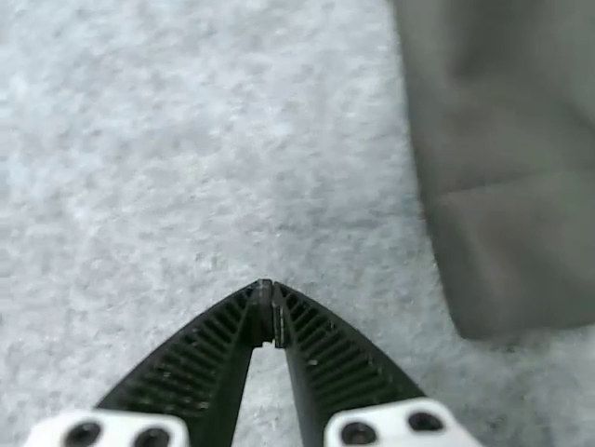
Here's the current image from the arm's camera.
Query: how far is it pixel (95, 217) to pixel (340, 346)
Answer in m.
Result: 0.098 m.
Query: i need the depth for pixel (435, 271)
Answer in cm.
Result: 15.3 cm.
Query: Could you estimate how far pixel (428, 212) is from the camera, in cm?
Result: 15.3 cm.
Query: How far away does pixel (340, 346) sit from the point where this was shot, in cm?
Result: 9.7 cm.
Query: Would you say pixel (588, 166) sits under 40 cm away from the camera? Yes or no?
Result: Yes.
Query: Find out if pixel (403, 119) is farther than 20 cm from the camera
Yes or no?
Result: No.
